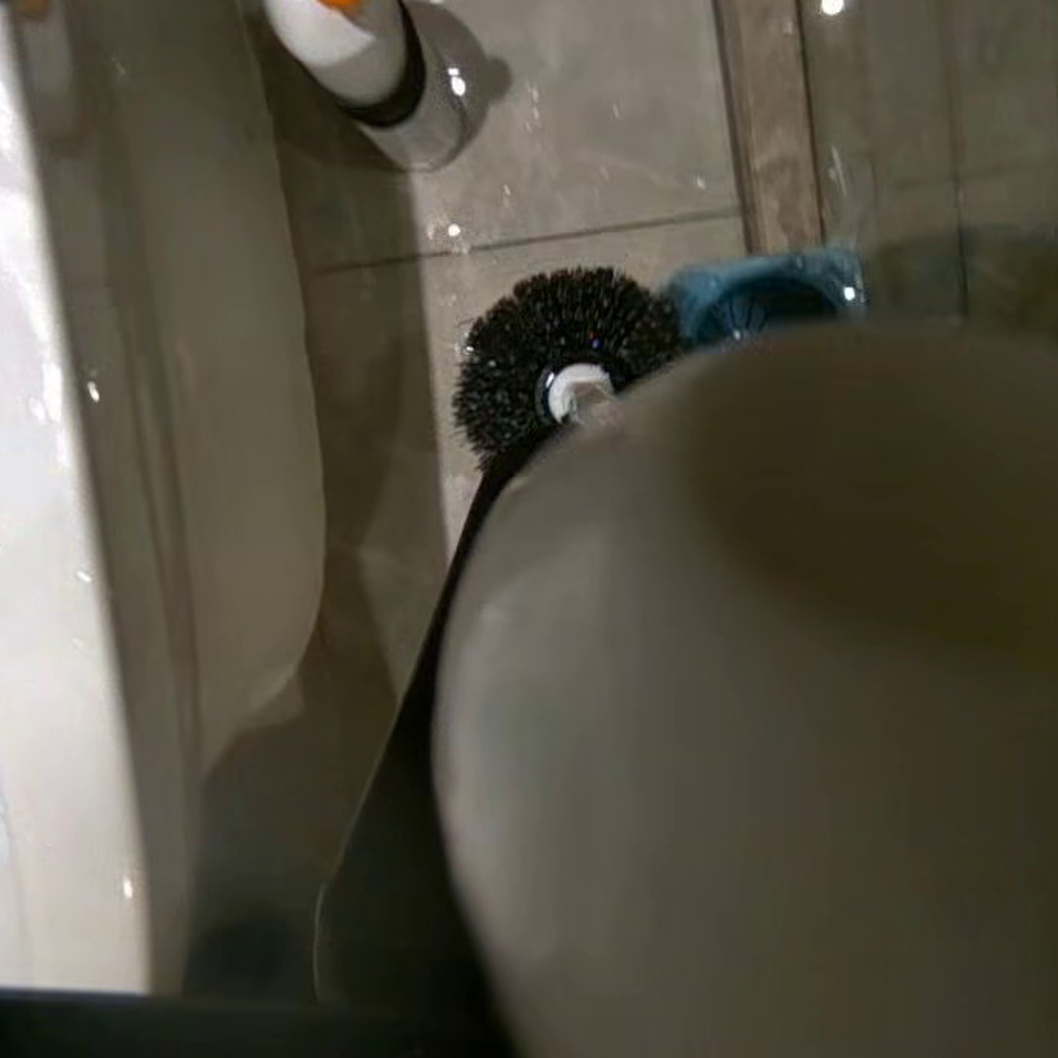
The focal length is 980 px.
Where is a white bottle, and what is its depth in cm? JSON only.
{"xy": [361, 49], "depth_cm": 44.0}
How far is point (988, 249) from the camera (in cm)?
61.0
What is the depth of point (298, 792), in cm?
73.3
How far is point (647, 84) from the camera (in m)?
0.63
